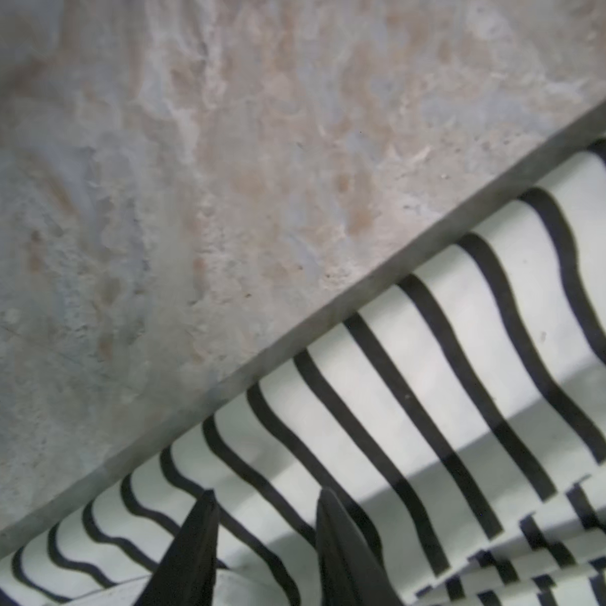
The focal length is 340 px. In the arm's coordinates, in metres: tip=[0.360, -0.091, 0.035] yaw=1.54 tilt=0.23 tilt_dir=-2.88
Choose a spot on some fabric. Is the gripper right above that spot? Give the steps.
Fabric: at (521, 417)
Where the gripper would land: (273, 447)
Offset right in the image ≈ 0.079 m
Offset up in the image ≈ 0.014 m
Image right, in the arm's axes = (cos(yaw), sin(yaw)) = (cos(1.54), sin(1.54)) = (0.031, 1.000)
Image up, in the arm's axes = (-sin(yaw), cos(yaw)) = (-1.000, 0.031)
Move = offset right × image right + offset up × image up = 0.079 × (0.031, 1.000) + 0.014 × (-1.000, 0.031) = (-0.012, 0.079) m
New position = tip + move = (0.360, -0.091) + (-0.012, 0.079) = (0.348, -0.012) m
Distance to move = √((-0.012)² + 0.079²) = 0.080 m
Lined up (within 0.02 m)? 0.080 ≥ 0.02, so no
